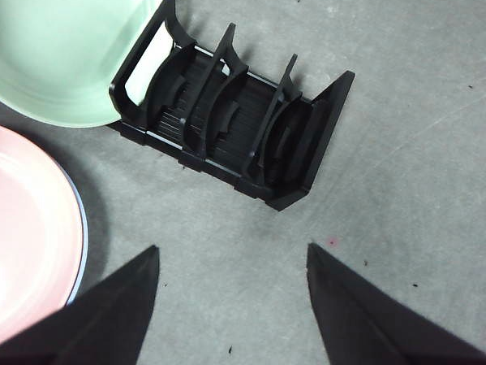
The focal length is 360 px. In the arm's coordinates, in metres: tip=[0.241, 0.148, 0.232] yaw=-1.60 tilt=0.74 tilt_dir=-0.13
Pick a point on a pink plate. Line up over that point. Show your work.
Pink plate: at (25, 220)
Where the gripper would land: (207, 287)
Gap right in the picture ≈ -0.153 m
Gap up in the picture ≈ 0.049 m
Picture right, in the arm's axes = (cos(yaw), sin(yaw)) = (cos(-1.60), sin(-1.60)) = (-0.029, -1.000)
Picture up, in the arm's axes = (-sin(yaw), cos(yaw)) = (1.000, -0.029)
Move = gap right × picture right + gap up × picture up = -0.153 × (-0.029, -1.000) + 0.049 × (1.000, -0.029) = (0.053, 0.152) m
Target = tip + move = (0.241, 0.148) + (0.053, 0.152) = (0.294, 0.300) m
Distance to move = √(0.053² + 0.152²) = 0.161 m
Already lined up (within 0.02 m)? 0.161 ≥ 0.02, so no
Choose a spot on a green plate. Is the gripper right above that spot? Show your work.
Green plate: at (52, 37)
Where the gripper would land: (207, 287)
Gap right in the picture ≈ -0.133 m
Gap up in the picture ≈ 0.182 m
Picture right, in the arm's axes = (cos(yaw), sin(yaw)) = (cos(-1.60), sin(-1.60)) = (-0.029, -1.000)
Picture up, in the arm's axes = (-sin(yaw), cos(yaw)) = (1.000, -0.029)
Move = gap right × picture right + gap up × picture up = -0.133 × (-0.029, -1.000) + 0.182 × (1.000, -0.029) = (0.186, 0.128) m
Target = tip + move = (0.241, 0.148) + (0.186, 0.128) = (0.427, 0.276) m
Distance to move = √(0.186² + 0.128²) = 0.226 m
Lined up (within 0.02 m)? 0.226 ≥ 0.02, so no
